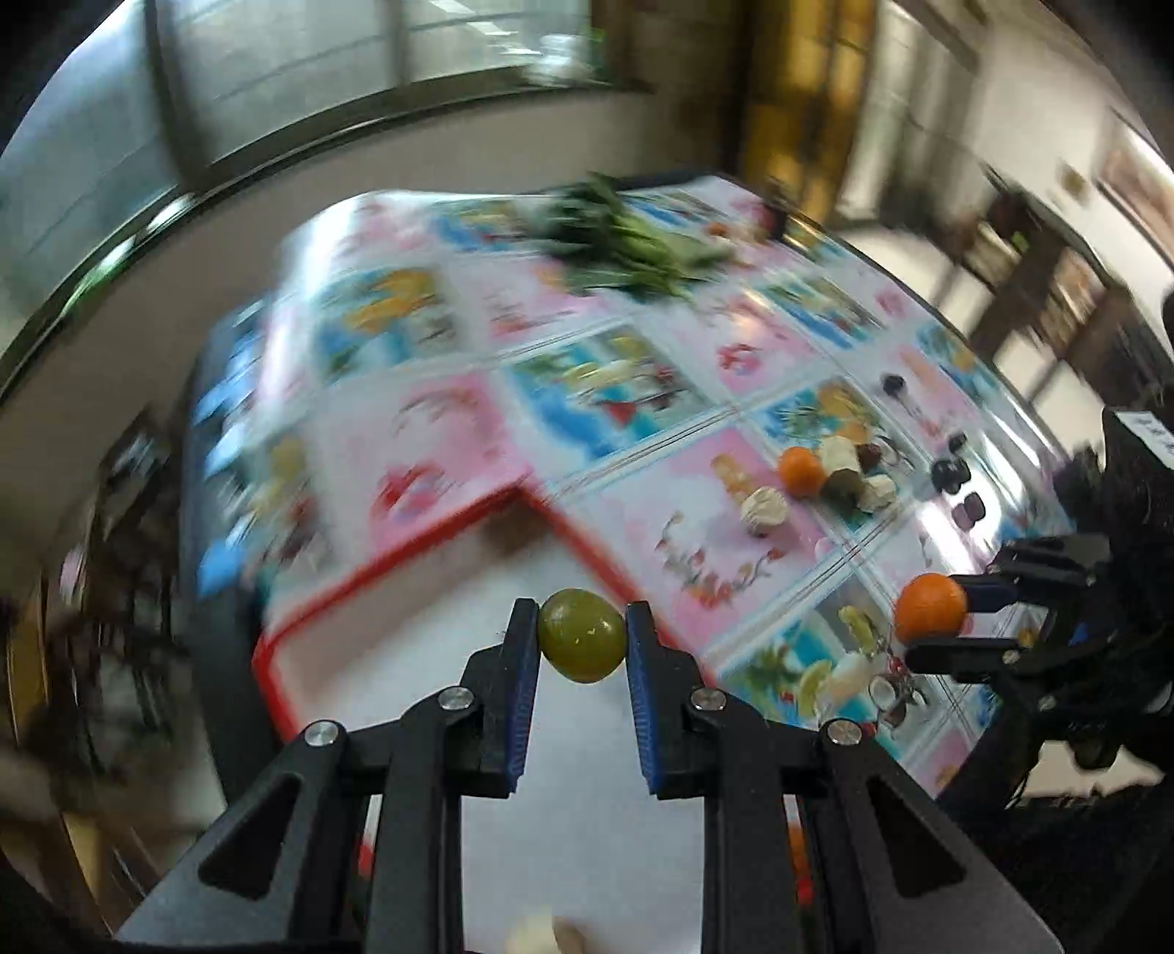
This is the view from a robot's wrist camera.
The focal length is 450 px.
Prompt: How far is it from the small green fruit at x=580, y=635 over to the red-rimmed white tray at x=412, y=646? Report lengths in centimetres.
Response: 17.5

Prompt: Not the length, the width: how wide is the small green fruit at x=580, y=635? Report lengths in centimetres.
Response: 2.5

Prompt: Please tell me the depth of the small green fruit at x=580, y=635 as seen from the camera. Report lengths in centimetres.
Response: 10.8

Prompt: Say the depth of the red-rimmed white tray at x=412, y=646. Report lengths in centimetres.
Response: 24.2

